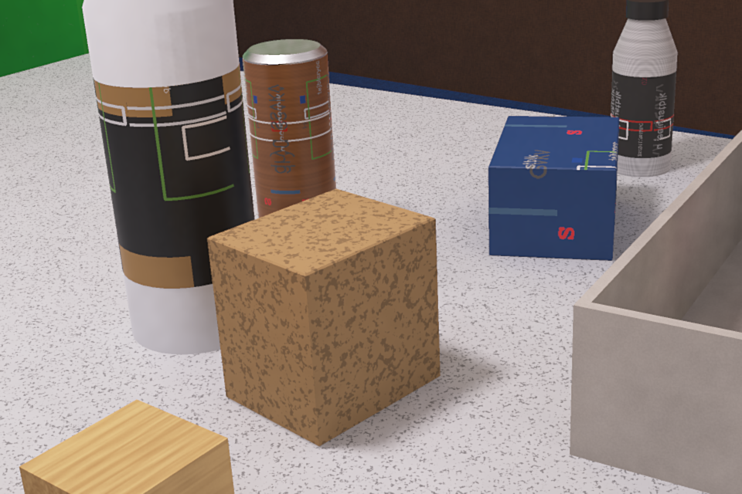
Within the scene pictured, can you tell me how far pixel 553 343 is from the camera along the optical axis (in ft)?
1.922

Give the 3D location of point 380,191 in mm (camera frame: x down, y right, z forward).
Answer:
(-42, 7, 820)

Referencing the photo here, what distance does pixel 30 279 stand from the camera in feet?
2.295

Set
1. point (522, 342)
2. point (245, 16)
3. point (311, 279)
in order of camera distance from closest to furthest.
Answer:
point (311, 279) → point (522, 342) → point (245, 16)

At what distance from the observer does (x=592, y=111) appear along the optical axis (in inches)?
133.31

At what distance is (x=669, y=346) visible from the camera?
442 mm

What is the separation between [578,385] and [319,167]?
0.896ft

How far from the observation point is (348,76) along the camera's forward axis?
398.3 cm

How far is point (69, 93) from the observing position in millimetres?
1143

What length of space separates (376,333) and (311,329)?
44 mm

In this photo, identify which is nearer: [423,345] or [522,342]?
[423,345]

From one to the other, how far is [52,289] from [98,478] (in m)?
0.299

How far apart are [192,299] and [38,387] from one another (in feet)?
0.302

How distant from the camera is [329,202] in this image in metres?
0.550

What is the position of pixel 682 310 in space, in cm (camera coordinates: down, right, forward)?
(3.5, 17.0, 59.5)

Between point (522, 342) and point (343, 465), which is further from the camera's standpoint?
point (522, 342)

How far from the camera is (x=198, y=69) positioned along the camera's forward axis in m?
0.540
